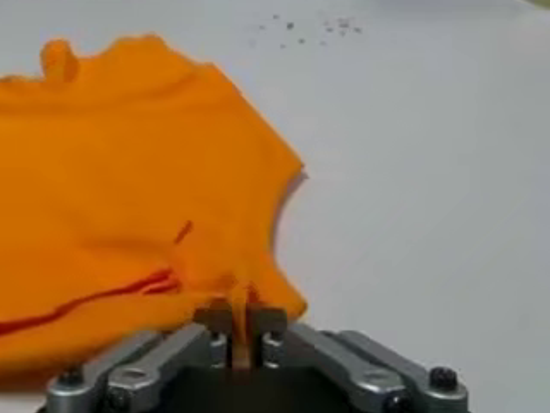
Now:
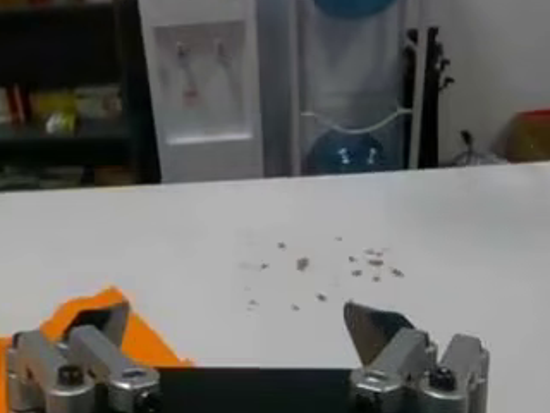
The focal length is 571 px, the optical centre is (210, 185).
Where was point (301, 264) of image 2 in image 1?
[289, 25]
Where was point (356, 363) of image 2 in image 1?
[322, 72]
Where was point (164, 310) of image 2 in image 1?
[189, 49]
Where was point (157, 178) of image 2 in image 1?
hidden
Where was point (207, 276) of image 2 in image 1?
[220, 33]
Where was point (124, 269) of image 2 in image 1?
[159, 30]
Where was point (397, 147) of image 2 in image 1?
hidden
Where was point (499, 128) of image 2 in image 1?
hidden
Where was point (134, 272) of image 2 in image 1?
[166, 32]
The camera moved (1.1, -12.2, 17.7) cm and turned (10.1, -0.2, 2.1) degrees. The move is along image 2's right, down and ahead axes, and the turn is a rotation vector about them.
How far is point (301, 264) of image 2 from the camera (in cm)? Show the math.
In image 1: (289, 25)
Lens distortion: small
Corrected for the turn = (289, 25) rotated by (-10.1, 0.2, -2.1) degrees = (284, 127)
Shift in y = 127 - 264 = -137 px
Pixels from centre = 127 - 185 = -58 px
Depth = (focal length * move down - pixels from centre * move ahead) / shift = (571 * (-12.2) - (-58) * 17.7) / (-137) = (-6966.2 - (-1026.6)) / (-137) = -5939.6 / (-137) = 43.4 cm
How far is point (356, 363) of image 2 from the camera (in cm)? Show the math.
In image 1: (322, 72)
Lens distortion: small
Corrected for the turn = (322, 72) rotated by (-10.1, 0.2, -2.1) degrees = (320, 170)
Shift in y = 170 - 363 = -193 px
Pixels from centre = 170 - 185 = -15 px
Depth = (focal length * move down - pixels from centre * move ahead) / shift = (571 * (-12.2) - (-15) * 17.7) / (-193) = (-6966.2 - (-265.5)) / (-193) = -6700.7 / (-193) = 34.7 cm
